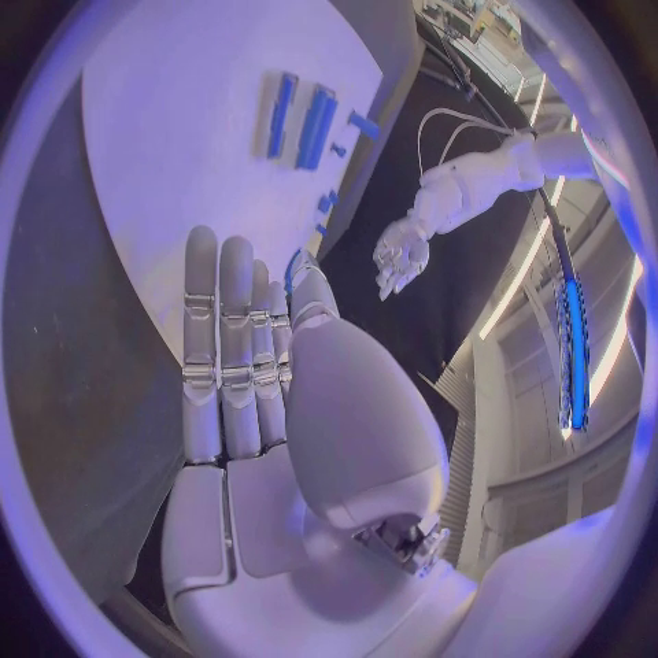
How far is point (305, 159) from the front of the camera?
0.486 feet

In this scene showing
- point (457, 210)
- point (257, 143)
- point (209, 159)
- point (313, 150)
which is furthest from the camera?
point (457, 210)

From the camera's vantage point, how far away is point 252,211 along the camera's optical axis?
0.511 ft

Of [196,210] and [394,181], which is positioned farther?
[394,181]

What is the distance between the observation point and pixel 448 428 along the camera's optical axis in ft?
3.561

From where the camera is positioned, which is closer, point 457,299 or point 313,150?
point 313,150

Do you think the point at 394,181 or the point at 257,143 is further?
the point at 394,181

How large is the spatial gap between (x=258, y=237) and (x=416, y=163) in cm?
74.0

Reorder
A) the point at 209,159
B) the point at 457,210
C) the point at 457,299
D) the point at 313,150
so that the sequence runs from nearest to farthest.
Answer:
the point at 209,159 → the point at 313,150 → the point at 457,210 → the point at 457,299

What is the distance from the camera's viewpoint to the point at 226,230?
5.36 inches

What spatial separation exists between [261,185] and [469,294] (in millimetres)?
1211

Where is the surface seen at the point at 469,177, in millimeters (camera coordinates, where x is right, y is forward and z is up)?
(309, 266, 255)

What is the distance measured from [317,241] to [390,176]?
1.646ft

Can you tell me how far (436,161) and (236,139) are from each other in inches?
30.93

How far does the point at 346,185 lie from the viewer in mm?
407

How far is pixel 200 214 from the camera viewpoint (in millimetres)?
102

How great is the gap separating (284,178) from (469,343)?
224.1 cm

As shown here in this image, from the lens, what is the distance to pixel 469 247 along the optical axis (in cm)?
78.4

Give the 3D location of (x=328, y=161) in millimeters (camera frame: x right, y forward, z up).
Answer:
(8, 229, 196)

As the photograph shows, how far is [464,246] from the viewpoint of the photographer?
78.9 centimetres

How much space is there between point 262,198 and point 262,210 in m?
0.013

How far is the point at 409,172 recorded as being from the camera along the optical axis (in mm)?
604

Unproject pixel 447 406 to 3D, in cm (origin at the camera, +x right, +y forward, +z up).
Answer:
(93.2, 115.0, -47.0)
